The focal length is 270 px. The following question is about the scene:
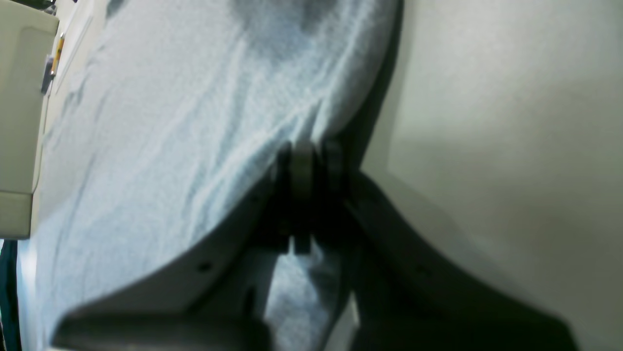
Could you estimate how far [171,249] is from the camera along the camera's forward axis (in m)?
0.195

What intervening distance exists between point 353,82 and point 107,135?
0.332 m

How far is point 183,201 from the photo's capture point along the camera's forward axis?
19.0cm

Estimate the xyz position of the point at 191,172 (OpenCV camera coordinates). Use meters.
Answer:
(-0.087, -0.002, 0.192)

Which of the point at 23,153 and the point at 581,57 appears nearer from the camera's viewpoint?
the point at 581,57

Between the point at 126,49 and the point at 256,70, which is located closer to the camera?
the point at 256,70

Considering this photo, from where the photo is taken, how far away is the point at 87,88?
0.394 metres

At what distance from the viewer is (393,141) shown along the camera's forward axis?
10.8 cm

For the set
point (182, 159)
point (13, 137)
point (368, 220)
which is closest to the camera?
point (368, 220)

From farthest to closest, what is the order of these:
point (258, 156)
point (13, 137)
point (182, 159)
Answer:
point (13, 137), point (182, 159), point (258, 156)

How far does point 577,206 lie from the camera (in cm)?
7.4

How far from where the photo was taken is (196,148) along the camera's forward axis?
19.5 cm

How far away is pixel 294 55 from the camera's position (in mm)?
148

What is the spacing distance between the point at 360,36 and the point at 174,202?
0.577ft

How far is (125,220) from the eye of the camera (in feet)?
0.836

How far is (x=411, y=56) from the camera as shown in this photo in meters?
0.108

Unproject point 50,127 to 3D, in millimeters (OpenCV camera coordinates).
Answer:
(-527, -98, 531)

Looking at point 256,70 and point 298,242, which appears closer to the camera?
point 298,242

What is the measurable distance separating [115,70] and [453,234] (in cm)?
40.5

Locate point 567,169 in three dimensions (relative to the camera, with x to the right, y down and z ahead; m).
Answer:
(0.074, -0.002, 0.076)

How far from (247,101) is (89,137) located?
1.058 ft

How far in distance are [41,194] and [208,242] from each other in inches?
26.22

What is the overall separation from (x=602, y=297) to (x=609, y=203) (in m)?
0.025
